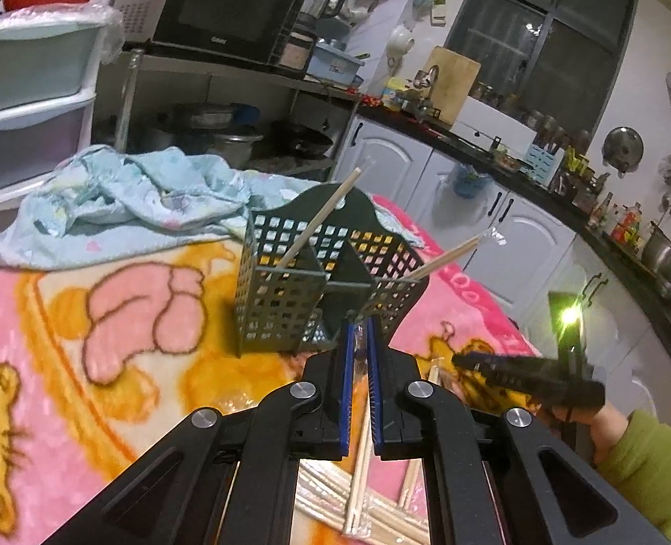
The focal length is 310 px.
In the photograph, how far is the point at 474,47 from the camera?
1.572 m

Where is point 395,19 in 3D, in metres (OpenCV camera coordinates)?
(0.318, -1.437, 1.342)

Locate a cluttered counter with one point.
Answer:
(553,196)

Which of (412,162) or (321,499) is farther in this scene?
(412,162)

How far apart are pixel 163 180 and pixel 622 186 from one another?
7.481 ft

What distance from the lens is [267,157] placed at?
47.69 inches

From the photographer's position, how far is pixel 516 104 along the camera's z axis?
1.528m

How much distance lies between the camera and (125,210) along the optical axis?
1.158 feet

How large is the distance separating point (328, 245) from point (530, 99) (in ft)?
6.626

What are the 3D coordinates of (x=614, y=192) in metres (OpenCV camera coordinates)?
(1.736, -0.476, 1.336)

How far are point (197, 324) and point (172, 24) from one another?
2.035 feet

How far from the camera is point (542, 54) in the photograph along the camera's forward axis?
53.21 inches

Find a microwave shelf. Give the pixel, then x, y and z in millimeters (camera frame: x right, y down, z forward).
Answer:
[228,65], at (-284, -523, 644)

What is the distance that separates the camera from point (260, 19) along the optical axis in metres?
0.610

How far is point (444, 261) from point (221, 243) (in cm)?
29.7

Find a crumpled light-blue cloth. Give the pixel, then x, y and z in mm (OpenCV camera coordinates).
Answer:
(127,201), at (-284, -91, 350)

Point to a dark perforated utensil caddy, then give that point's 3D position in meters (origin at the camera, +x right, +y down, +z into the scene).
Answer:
(305, 278), at (-0.024, 0.005, 0.256)

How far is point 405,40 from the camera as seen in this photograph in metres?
1.433

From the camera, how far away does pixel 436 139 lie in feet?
4.312

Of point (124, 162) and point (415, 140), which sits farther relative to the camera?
point (415, 140)

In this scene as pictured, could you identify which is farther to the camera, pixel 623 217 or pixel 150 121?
pixel 623 217

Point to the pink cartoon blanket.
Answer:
(76,339)
